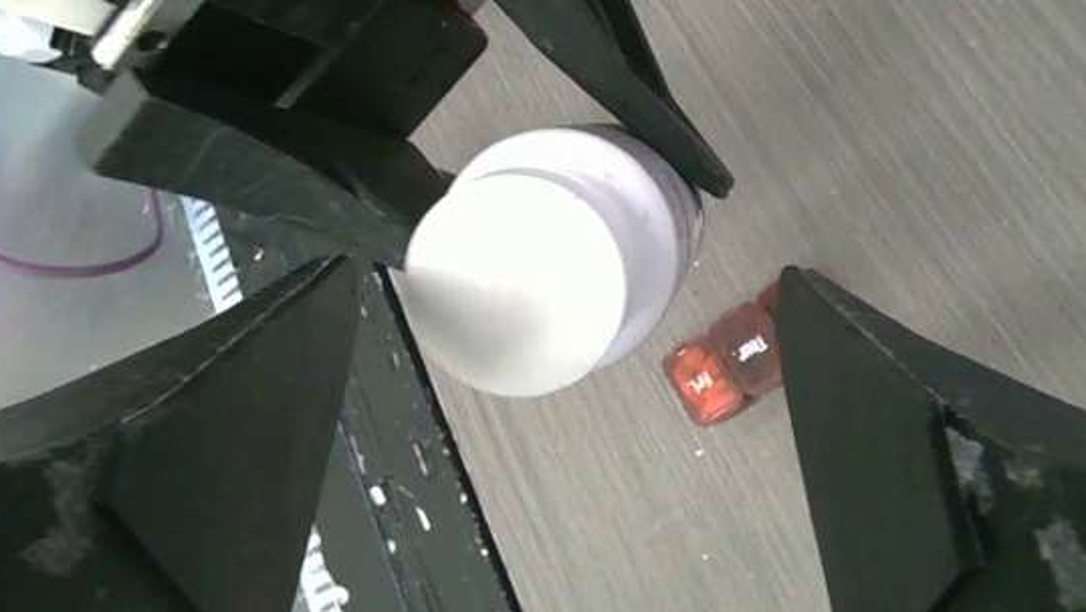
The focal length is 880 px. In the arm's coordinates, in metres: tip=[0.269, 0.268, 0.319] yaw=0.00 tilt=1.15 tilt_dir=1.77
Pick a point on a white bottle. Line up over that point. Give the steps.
White bottle: at (556, 243)
Spot straight below the gripper: (558, 279)
Gap right in the picture ~ 0.002 m
Gap up in the picture ~ 0.005 m
Picture right, in the arm's axes = (cos(yaw), sin(yaw)) = (cos(0.00), sin(0.00)) = (1.000, 0.000)
Picture up, in the arm's axes = (-sin(yaw), cos(yaw)) = (0.000, 1.000)
Move = gap right * picture right + gap up * picture up = 0.002 * (1.000, 0.000) + 0.005 * (0.000, 1.000) = (0.002, 0.005) m
Goal = tip + move = (0.269, 0.268) + (0.002, 0.005) = (0.271, 0.273) m
Length of the move = sqrt(0.002**2 + 0.005**2) = 0.005 m
Already lined up (within 0.02 m)? 0.005 < 0.02, so yes
